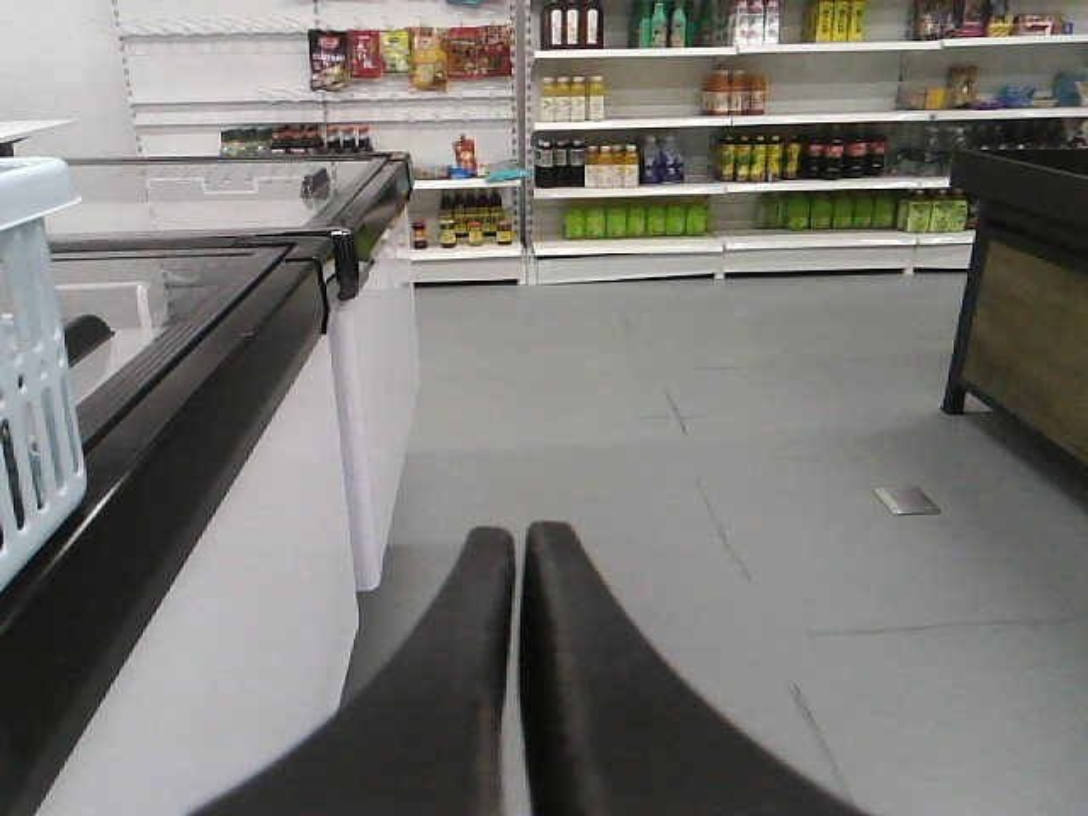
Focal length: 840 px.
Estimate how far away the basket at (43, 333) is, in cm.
33.8
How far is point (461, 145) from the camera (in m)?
4.117
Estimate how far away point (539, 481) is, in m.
2.185
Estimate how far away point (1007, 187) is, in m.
2.088
